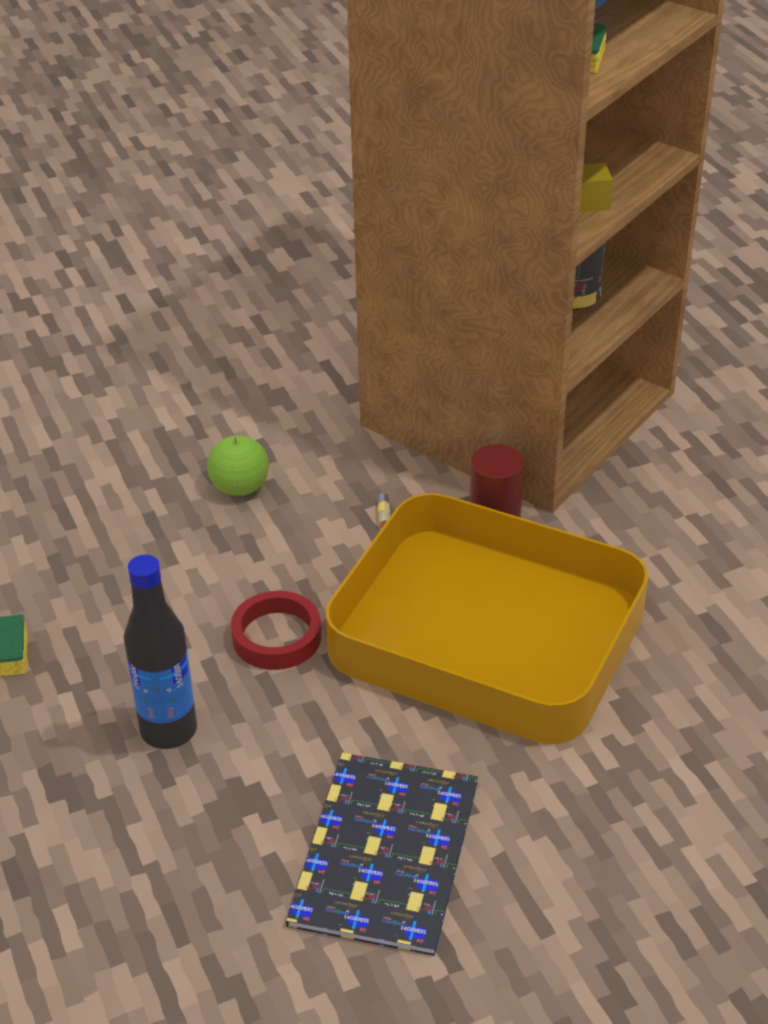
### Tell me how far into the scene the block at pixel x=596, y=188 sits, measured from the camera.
Approximately 1.77 m

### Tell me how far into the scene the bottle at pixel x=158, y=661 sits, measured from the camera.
Approximately 1.59 m

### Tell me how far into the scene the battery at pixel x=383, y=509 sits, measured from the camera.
Approximately 1.93 m

